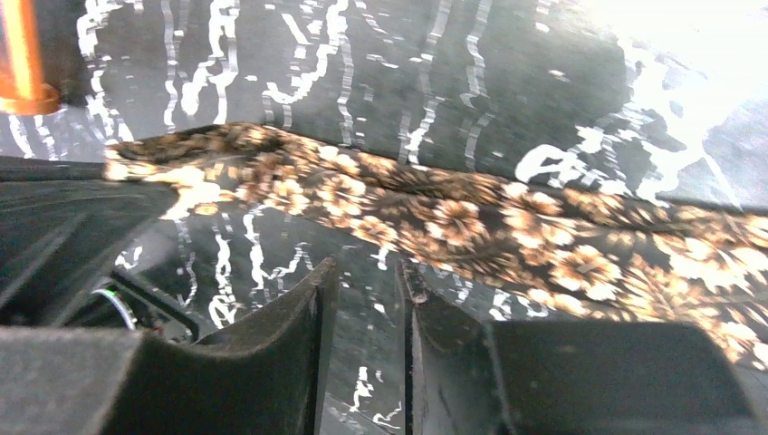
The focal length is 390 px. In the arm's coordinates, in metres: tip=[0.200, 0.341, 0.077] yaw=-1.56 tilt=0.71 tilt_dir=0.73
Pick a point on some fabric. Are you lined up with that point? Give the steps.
Fabric: at (611, 257)
Going straight down, the gripper lands at: (420, 224)
Error right in the picture: about 0.082 m
Error up in the picture: about 0.002 m
Picture right, in the arm's axes = (cos(yaw), sin(yaw)) = (cos(-1.56), sin(-1.56)) = (0.011, -1.000)
Picture up, in the arm's axes = (-sin(yaw), cos(yaw)) = (1.000, 0.011)
Move = error right * picture right + error up * picture up = 0.082 * (0.011, -1.000) + 0.002 * (1.000, 0.011) = (0.003, -0.082) m
New position = tip + move = (0.200, 0.341) + (0.003, -0.082) = (0.203, 0.259) m
Length of the move = sqrt(0.003^2 + (-0.082)^2) = 0.082 m
Lined up (within 0.02 m)? 0.082 >= 0.02, so no
